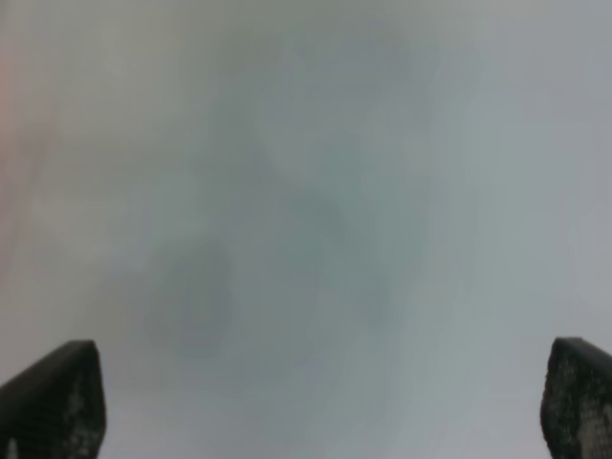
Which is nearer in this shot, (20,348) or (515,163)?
(20,348)

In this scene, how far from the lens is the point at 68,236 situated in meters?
0.334

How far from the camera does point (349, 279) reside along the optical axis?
0.350m

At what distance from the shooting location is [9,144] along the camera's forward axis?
1.125ft

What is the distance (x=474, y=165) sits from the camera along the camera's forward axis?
381 mm

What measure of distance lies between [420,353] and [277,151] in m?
0.150

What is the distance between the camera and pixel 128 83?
36.3 centimetres

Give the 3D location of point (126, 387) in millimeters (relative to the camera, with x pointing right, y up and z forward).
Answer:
(-98, -85, 318)

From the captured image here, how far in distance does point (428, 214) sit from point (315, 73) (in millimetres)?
118

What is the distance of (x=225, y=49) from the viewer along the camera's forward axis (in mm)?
378

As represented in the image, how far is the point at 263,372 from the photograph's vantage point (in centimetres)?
32.9

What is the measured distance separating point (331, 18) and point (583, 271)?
0.233 metres

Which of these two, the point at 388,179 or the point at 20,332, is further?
the point at 388,179

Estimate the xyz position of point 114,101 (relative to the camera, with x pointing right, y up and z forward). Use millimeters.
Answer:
(-118, 79, 358)

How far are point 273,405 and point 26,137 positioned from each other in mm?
212

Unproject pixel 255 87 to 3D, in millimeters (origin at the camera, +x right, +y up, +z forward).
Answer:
(-34, 92, 374)

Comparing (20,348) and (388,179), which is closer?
(20,348)

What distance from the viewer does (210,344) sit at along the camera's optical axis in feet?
1.081

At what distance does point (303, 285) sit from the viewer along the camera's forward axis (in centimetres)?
34.5

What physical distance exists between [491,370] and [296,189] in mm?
159

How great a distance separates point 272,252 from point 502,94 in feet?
0.633
